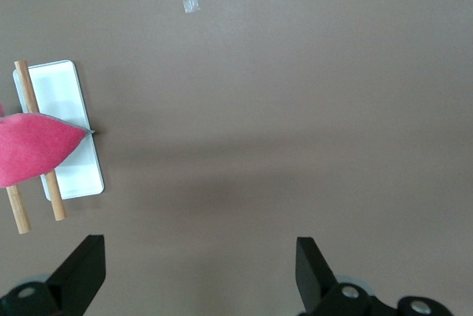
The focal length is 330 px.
[request] How far must you still advance to be level with the red cloth near (23,146)? Answer in centimeters.
[reply] Something like 28.1 centimetres.
[request] The red cloth near (23,146) sideways from the fingers: how far? Answer in centimeters.
[reply] Looks like 26.5 centimetres to the left.
